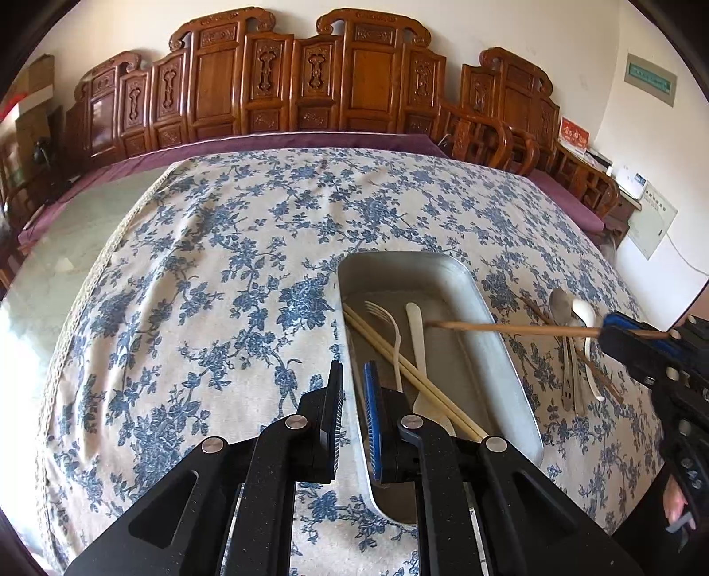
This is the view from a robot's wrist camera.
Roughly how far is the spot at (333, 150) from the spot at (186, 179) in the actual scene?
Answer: 32.2 cm.
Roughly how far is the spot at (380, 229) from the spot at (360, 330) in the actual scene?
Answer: 16.5 cm.
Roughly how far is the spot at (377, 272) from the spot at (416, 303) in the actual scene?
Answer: 5.4 cm.
